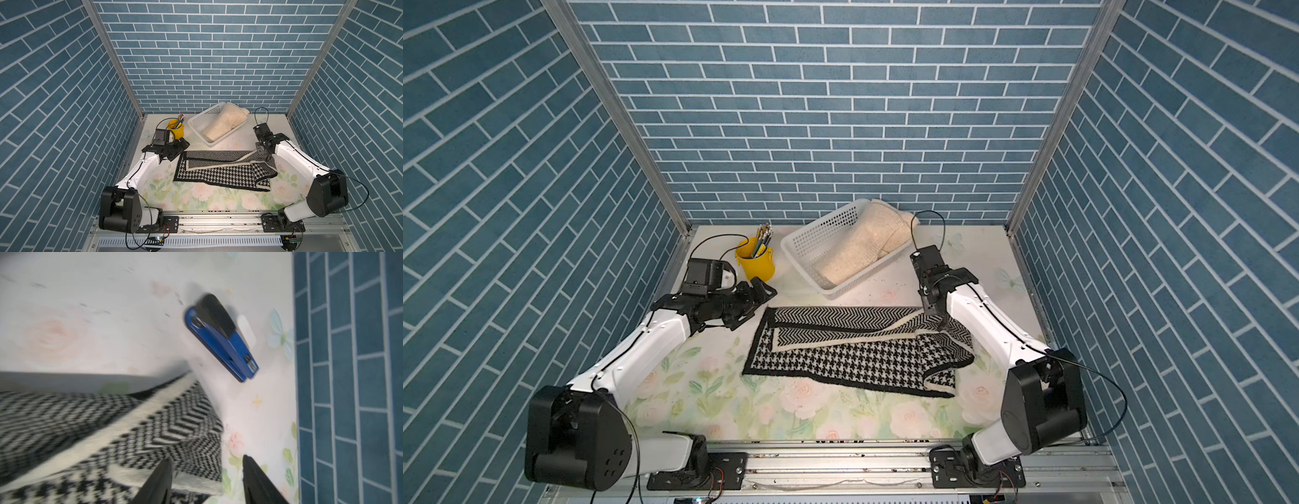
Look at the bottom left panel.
[INFO] the blue stapler at (x=222, y=337) width (real) (inches): 2.1
[INFO] viewer distance to the blue stapler at (x=222, y=337) (inches): 8.2
[INFO] the blue stapler at (x=222, y=337) long side (inches): 5.6
